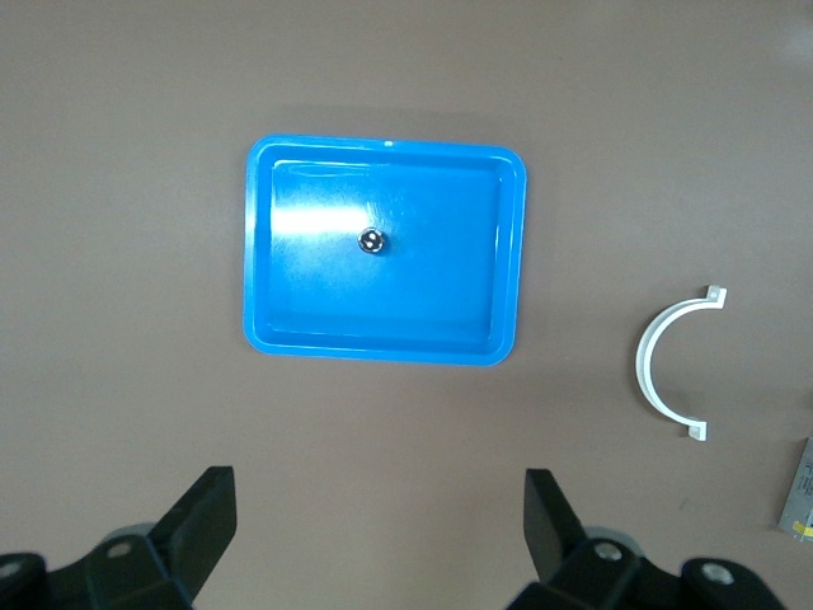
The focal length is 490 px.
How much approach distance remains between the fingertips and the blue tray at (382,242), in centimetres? 42.0
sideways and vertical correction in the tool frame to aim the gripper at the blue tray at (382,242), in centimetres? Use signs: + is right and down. -2.2, -10.5
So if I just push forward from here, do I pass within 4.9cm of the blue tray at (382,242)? No
